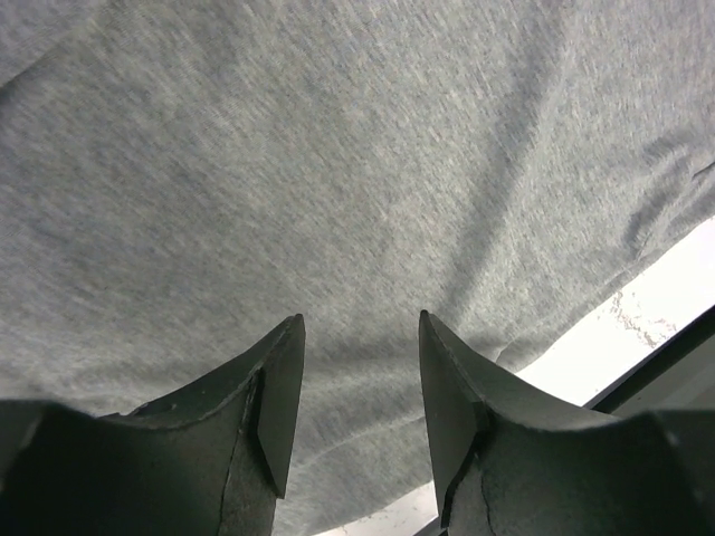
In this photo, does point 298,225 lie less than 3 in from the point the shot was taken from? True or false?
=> false
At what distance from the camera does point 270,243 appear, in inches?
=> Point 270,243 sits about 6.6 in away.
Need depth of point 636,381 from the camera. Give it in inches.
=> Somewhere near 13.1 in.
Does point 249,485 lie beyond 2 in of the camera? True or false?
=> true
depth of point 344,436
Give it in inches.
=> I'd say 9.1 in.
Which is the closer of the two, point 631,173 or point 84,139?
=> That would be point 84,139.
